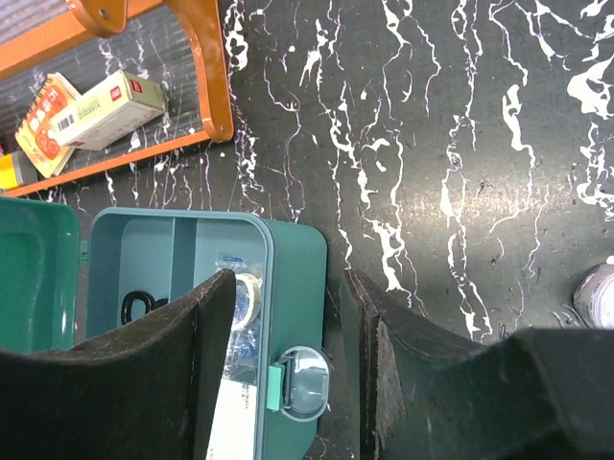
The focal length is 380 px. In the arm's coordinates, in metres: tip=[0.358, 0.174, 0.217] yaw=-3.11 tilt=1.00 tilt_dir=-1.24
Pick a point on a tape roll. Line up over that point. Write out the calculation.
Tape roll: pixel (252, 283)
Going straight down, the gripper lands at: (384, 264)
Offset right in the image ≈ -0.065 m
Offset up in the image ≈ -0.010 m
Image right, in the arm's axes = (cos(yaw), sin(yaw)) = (cos(-3.11), sin(-3.11)) = (-1.000, -0.032)
Image up, in the arm's axes = (-sin(yaw), cos(yaw)) = (0.032, -1.000)
Move = offset right × image right + offset up × image up = -0.065 × (-1.000, -0.032) + (-0.010) × (0.032, -1.000) = (0.065, 0.012) m
Goal = tip + move = (0.358, 0.174) + (0.065, 0.012) = (0.423, 0.186) m
Distance to move = √(0.065² + 0.012²) = 0.066 m
Lined up before moving (within 0.02 m)? 0.066 ≥ 0.02, so no
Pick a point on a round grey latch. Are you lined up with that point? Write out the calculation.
Round grey latch: pixel (308, 368)
Going straight down, the gripper lands at: (384, 264)
Offset right in the image ≈ -0.029 m
Offset up in the image ≈ -0.065 m
Image right, in the arm's axes = (cos(yaw), sin(yaw)) = (cos(-3.11), sin(-3.11)) = (-1.000, -0.032)
Image up, in the arm's axes = (-sin(yaw), cos(yaw)) = (0.032, -1.000)
Move = offset right × image right + offset up × image up = -0.029 × (-1.000, -0.032) + (-0.065) × (0.032, -1.000) = (0.027, 0.066) m
Goal = tip + move = (0.358, 0.174) + (0.027, 0.066) = (0.385, 0.240) m
Distance to move = √(0.027² + 0.066²) = 0.071 m
Lined up (within 0.02 m)? 0.071 ≥ 0.02, so no
